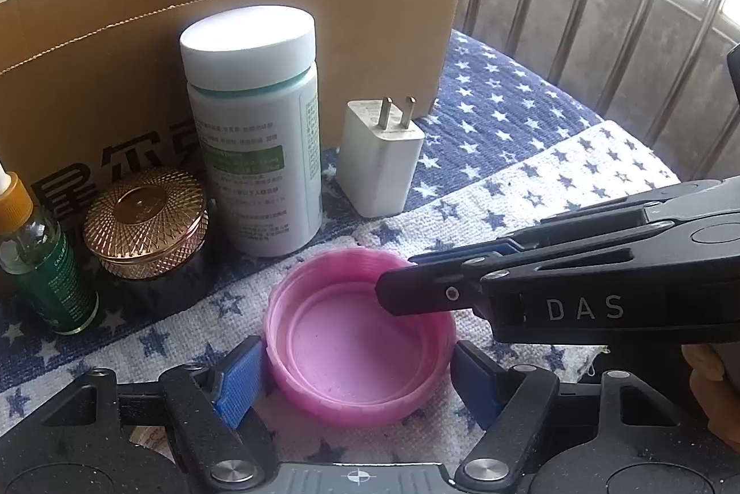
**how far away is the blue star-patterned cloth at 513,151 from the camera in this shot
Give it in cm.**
26.8 cm

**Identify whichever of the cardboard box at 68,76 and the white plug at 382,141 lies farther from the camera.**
the white plug

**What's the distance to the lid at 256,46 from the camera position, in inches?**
4.8 in

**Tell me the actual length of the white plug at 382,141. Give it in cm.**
5.9 cm

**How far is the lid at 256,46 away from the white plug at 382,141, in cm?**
7.8 cm

